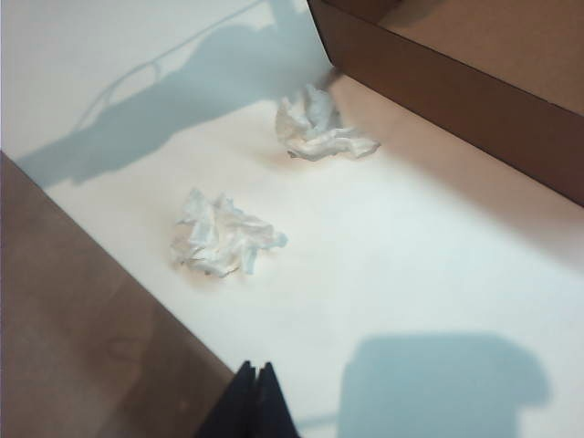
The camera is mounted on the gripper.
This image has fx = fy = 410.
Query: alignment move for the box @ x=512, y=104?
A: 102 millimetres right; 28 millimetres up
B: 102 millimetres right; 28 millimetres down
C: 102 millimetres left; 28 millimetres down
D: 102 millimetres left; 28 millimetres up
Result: A
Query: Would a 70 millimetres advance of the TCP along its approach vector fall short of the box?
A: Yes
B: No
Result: A
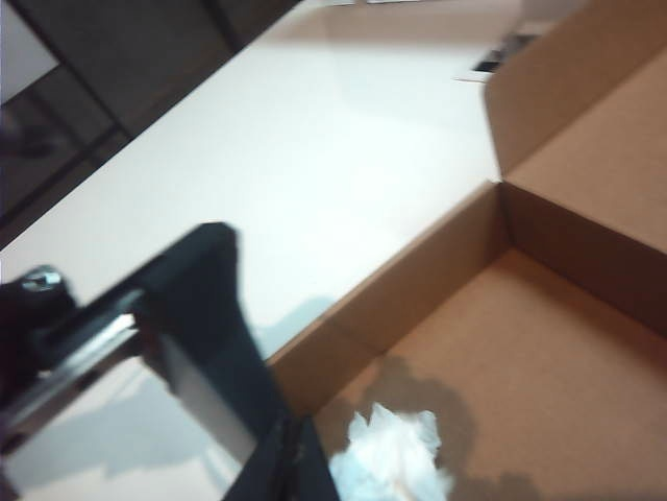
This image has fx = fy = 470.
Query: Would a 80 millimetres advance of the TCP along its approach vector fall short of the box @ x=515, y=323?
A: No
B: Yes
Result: B
